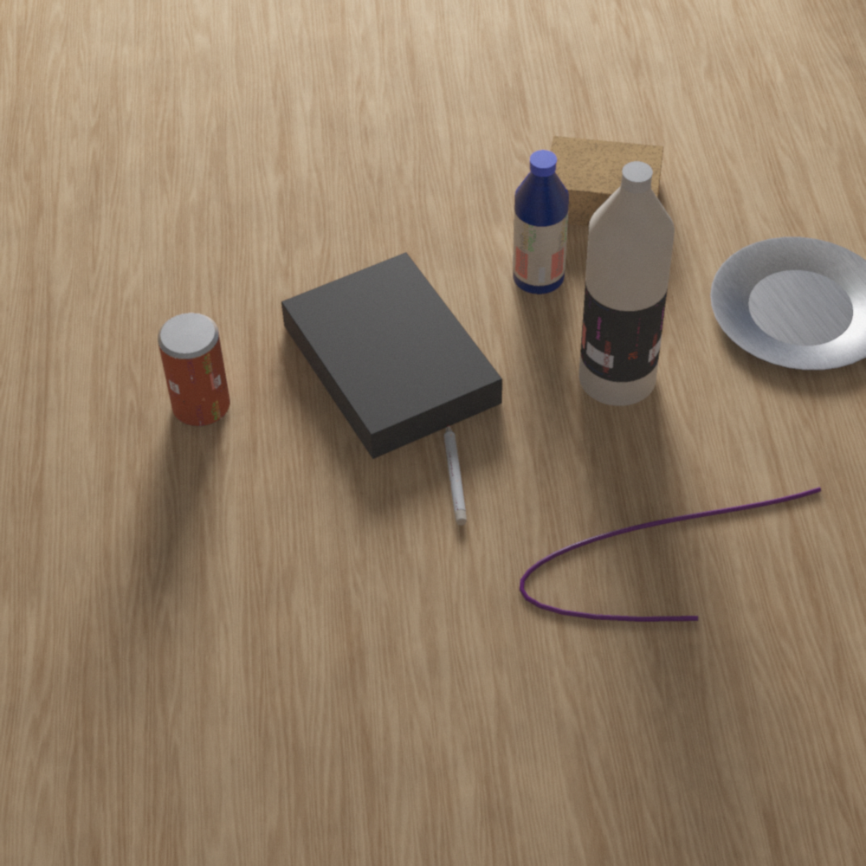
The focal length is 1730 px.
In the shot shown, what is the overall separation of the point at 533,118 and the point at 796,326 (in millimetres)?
476

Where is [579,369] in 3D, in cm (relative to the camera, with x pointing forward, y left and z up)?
(195.9, -16.6, 7.2)

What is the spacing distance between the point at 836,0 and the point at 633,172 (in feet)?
2.73

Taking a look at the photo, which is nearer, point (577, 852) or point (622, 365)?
point (577, 852)

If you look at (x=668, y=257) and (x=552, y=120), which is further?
(x=552, y=120)

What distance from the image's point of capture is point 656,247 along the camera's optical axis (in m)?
1.77

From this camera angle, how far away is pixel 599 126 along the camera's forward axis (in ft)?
7.36

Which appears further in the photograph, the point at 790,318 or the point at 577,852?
the point at 790,318

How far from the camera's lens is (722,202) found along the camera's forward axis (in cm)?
214.9

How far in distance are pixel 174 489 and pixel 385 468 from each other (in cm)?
23.0

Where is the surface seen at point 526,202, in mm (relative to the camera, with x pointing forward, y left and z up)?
(1956, -106, 260)

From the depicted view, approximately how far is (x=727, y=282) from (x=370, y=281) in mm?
422

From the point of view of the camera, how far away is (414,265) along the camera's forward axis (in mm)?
2029

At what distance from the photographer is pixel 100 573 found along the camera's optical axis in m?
1.81

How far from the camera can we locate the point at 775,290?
2.05 m

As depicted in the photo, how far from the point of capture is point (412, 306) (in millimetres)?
1988

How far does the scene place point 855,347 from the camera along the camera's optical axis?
1.98 m

